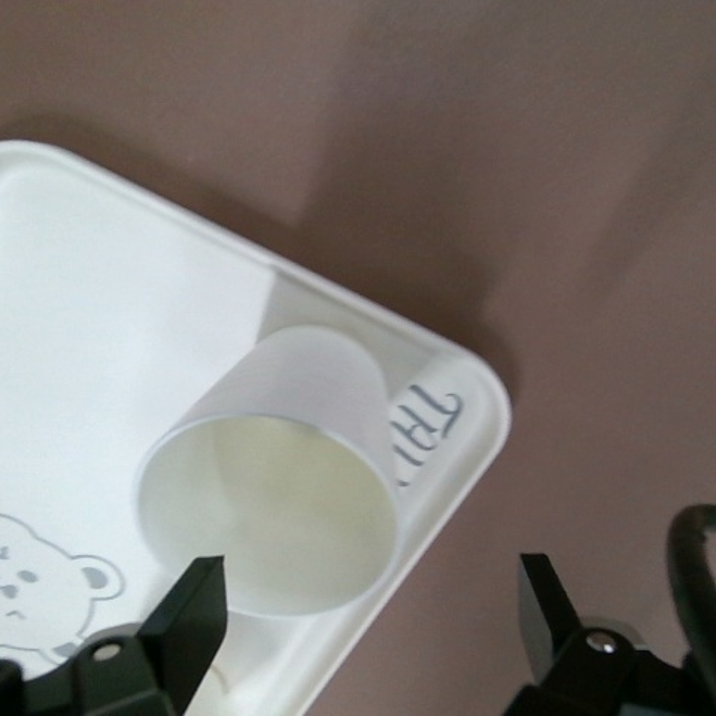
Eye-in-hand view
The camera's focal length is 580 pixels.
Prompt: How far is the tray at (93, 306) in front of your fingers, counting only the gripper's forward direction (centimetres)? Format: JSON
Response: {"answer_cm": 7.0}

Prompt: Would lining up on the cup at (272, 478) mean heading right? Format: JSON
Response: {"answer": false}

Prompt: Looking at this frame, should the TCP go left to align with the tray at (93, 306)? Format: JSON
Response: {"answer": true}

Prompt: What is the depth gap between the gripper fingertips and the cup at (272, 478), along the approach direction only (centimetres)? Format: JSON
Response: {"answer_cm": 4.7}

